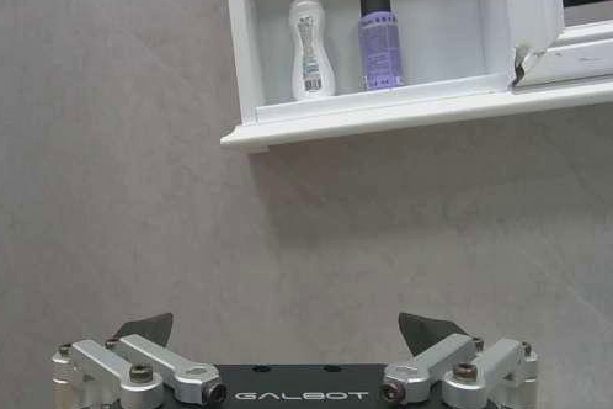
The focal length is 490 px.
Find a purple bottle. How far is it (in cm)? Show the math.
Position in the image: (380, 38)
Endpoints: (360, 40), (398, 36)
Apparent size = √((398 − 360)² + (40 − 36)²) = 38 px
Physical size ≈ 4.2 cm
Distance from the camera = focal length × physical size ÷ apparent size = 490 × 4.2 ÷ 38 = 54.2 cm
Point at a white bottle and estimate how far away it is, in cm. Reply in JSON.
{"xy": [310, 57], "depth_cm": 55.4}
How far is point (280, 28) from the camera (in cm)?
61.5
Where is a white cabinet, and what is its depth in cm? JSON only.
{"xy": [360, 118], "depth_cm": 49.8}
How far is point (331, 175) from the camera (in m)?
0.622
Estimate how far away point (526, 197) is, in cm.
58.1
